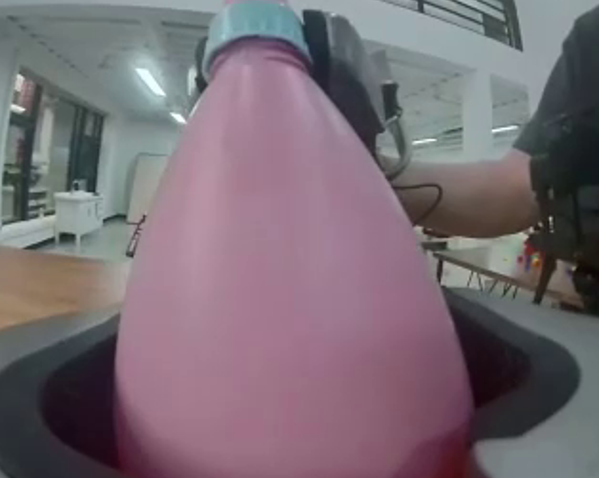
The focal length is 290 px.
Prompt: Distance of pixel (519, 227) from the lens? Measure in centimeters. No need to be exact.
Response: 30 cm

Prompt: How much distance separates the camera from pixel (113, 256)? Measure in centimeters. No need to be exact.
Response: 334 cm

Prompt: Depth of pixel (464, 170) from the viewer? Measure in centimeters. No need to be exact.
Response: 30 cm

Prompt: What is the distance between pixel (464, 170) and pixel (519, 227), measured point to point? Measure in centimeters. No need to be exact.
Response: 10 cm

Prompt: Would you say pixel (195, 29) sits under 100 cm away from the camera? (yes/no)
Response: no

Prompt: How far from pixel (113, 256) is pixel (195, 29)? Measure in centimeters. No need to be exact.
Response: 286 cm

